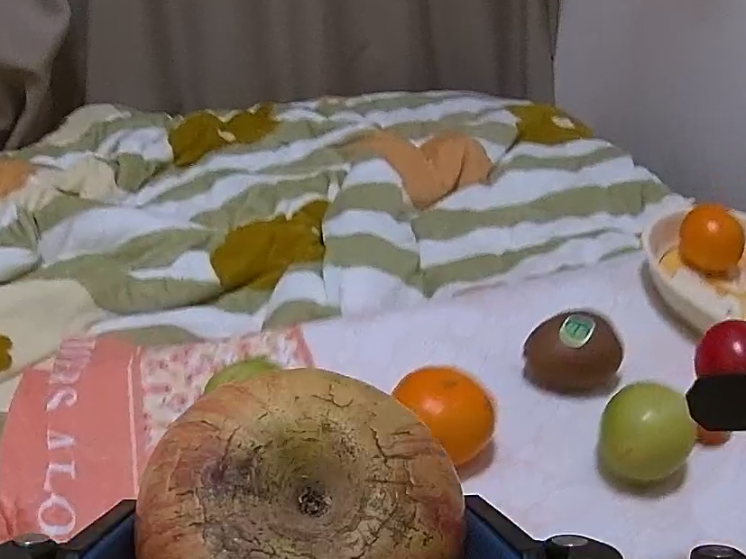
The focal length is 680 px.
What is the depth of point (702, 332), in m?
0.41
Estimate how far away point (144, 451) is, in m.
0.37
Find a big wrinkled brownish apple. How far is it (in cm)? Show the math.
Location: (299, 512)
Edge pixels: (136, 531), (463, 531)
Apparent size = 463 - 136 = 327 px
True size ≈ 6.1 cm
Distance = focal length × true size / apparent size = 680 × 6.1 / 327 = 12.7 cm
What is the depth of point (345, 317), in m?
0.46
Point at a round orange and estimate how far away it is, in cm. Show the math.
Location: (449, 403)
Edge pixels: (419, 370), (485, 444)
Apparent size = √((485 - 419)² + (444 - 370)²) = 99 px
True size ≈ 5.2 cm
Distance = focal length × true size / apparent size = 680 × 5.2 / 99 = 35.7 cm
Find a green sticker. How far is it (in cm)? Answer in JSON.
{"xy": [575, 334], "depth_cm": 37.3}
